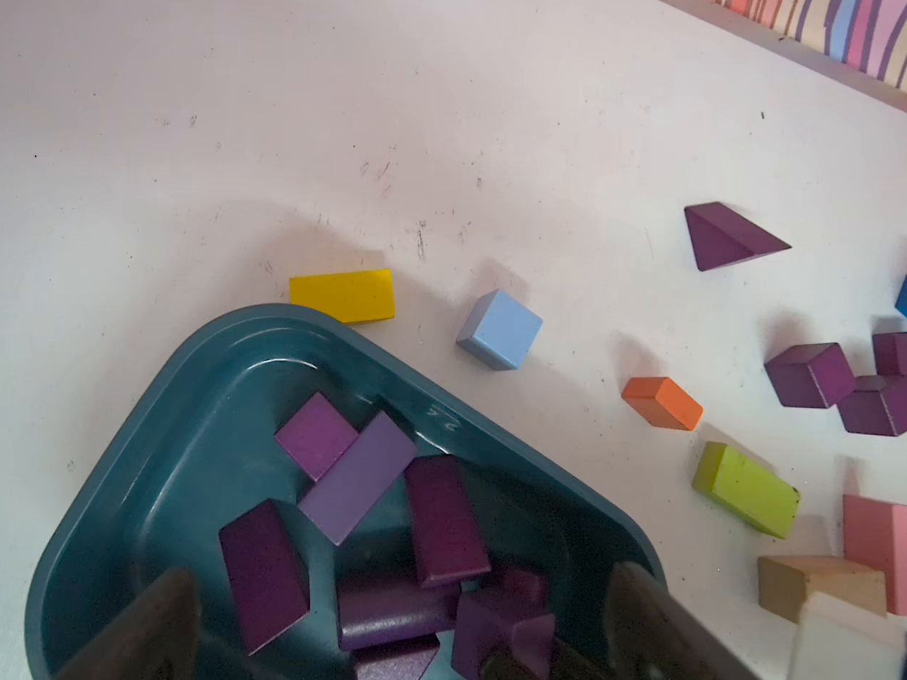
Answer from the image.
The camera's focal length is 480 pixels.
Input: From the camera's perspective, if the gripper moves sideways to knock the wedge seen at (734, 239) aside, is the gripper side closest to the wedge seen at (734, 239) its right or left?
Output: right
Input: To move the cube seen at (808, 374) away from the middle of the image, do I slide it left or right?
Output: right
